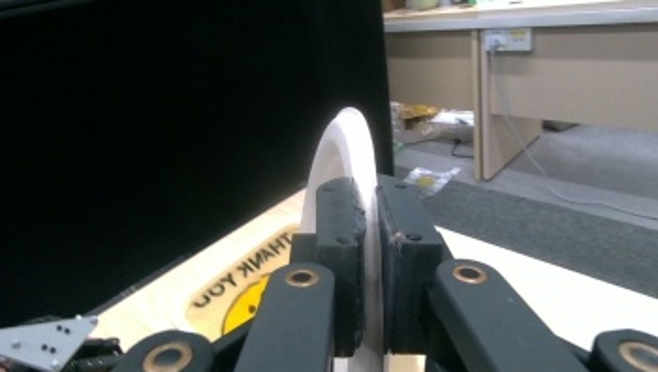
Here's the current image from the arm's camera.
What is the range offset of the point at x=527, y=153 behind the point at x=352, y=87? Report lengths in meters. approximately 0.49 metres
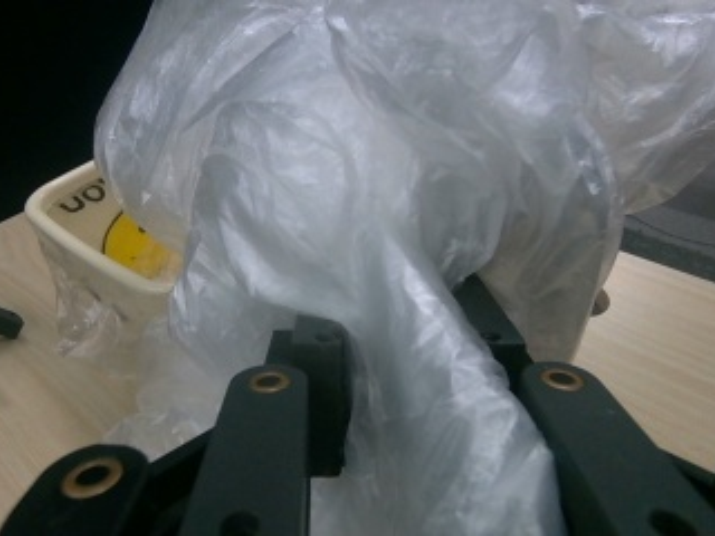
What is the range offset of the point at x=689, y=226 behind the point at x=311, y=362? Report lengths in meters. approximately 1.48 metres
